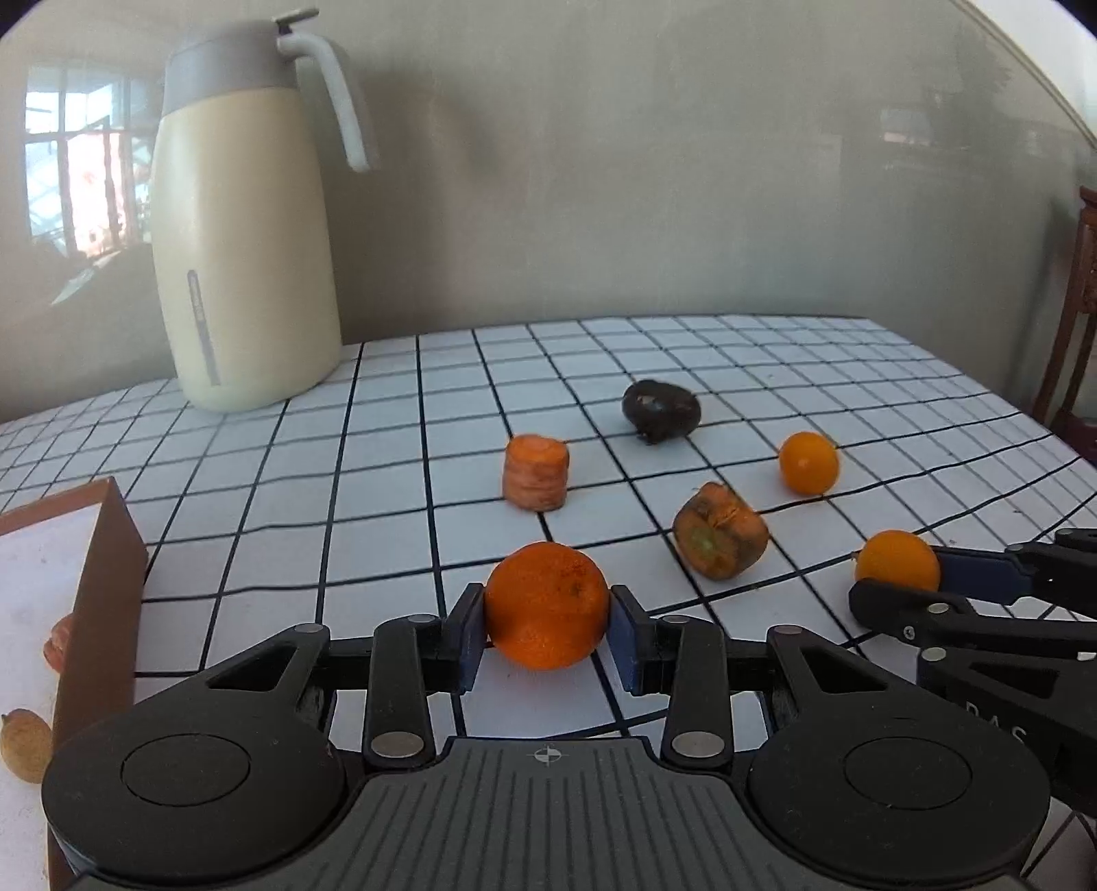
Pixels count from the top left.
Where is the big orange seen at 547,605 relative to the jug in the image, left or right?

right

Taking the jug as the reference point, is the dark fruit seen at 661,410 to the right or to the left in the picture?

right

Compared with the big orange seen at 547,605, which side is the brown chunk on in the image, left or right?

right

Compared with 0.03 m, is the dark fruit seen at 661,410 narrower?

no

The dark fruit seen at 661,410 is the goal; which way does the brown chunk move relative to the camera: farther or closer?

farther

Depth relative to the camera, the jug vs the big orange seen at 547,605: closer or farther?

farther

